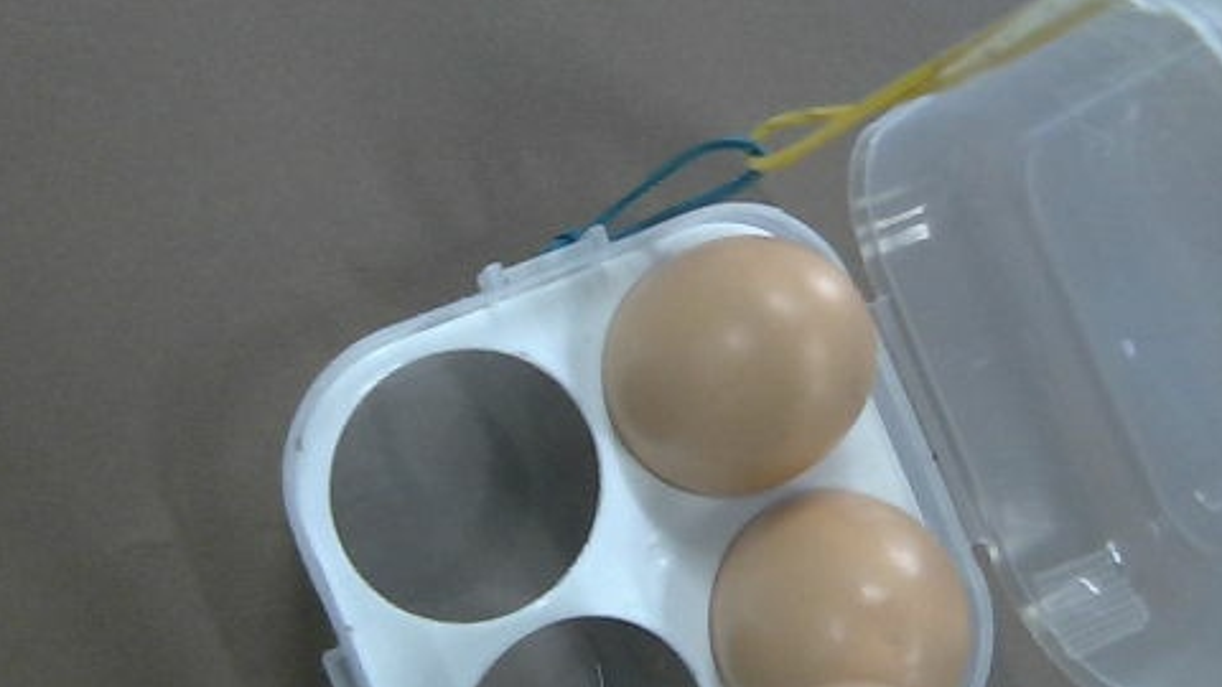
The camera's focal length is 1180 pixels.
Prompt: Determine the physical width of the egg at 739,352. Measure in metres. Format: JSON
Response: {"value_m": 0.047}

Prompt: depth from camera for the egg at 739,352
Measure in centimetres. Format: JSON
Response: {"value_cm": 19.4}

